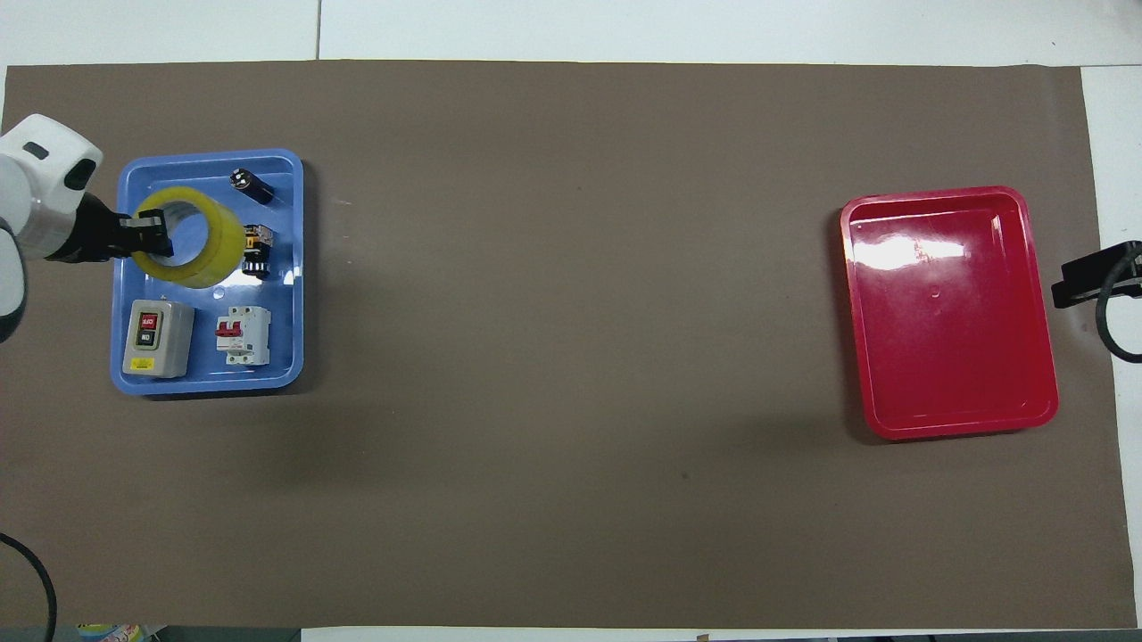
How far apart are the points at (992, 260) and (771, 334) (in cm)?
32.7
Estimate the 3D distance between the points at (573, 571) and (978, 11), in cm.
100.6
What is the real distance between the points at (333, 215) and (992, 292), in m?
0.94
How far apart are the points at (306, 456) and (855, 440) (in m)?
0.75
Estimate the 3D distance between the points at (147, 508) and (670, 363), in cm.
73.5
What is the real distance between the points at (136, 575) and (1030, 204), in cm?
132.6
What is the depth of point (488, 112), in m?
0.89
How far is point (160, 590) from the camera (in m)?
0.81
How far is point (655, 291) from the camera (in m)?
0.86
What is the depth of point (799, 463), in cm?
83.9
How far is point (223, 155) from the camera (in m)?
0.85
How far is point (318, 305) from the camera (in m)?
0.85
